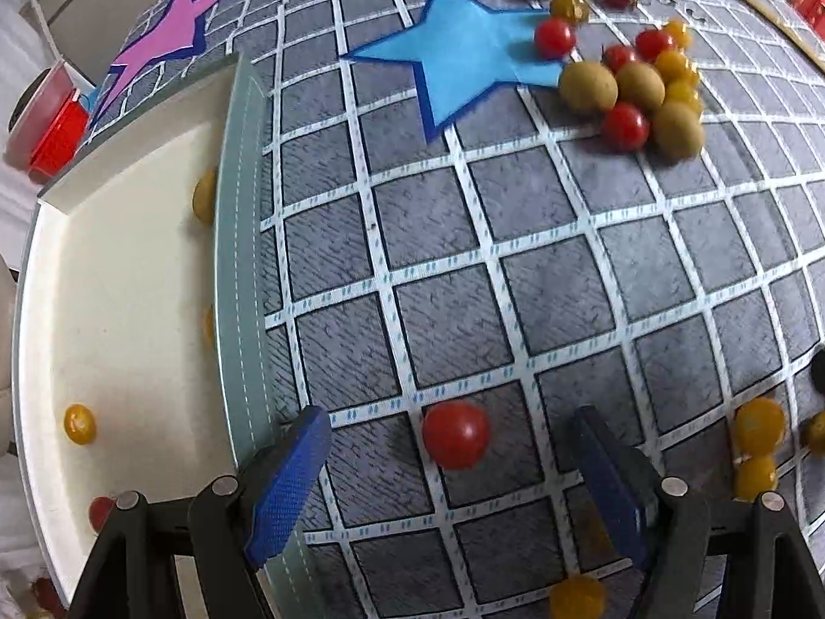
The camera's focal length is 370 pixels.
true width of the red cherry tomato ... 2.1 centimeters
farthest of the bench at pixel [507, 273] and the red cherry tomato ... the bench
